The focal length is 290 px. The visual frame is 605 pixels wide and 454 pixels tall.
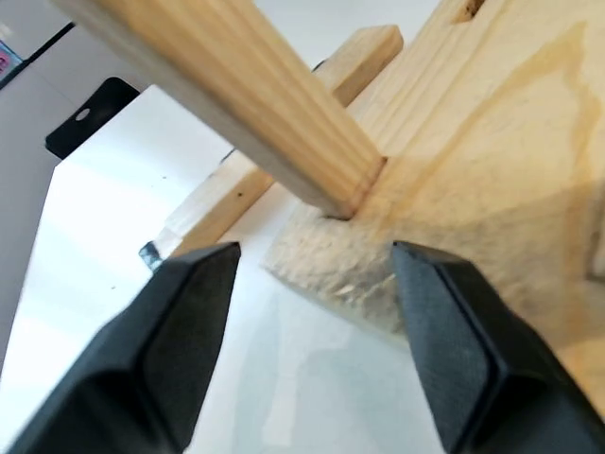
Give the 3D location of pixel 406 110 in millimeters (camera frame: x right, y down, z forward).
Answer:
(54, -70, 154)

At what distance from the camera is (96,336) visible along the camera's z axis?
0.06 meters

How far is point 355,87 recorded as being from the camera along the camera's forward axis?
20.1cm

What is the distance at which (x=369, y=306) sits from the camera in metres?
0.11

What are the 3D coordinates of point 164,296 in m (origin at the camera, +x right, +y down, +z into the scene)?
(-0.031, 0.012, 0.062)

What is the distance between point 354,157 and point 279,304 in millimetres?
75

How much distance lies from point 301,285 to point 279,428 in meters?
0.06

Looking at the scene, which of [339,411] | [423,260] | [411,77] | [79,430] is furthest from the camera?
[411,77]

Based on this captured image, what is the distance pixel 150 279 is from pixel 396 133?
131 millimetres

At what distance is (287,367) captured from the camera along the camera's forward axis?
0.12 metres

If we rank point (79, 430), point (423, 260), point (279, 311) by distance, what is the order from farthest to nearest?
point (279, 311) > point (423, 260) > point (79, 430)

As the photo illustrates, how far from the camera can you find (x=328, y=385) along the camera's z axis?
106 mm

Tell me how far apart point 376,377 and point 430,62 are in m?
0.17

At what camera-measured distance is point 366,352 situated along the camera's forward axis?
106 millimetres

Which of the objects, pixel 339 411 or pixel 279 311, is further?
pixel 279 311

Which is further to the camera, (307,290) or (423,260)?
(307,290)

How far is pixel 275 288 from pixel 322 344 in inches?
1.48

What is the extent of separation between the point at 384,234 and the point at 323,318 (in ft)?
0.14

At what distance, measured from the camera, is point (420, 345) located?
0.08 metres

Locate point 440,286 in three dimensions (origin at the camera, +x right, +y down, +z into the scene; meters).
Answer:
(0.031, 0.011, 0.067)

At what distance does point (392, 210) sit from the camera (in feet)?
0.40

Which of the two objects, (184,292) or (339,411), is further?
(339,411)

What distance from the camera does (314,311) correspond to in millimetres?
123
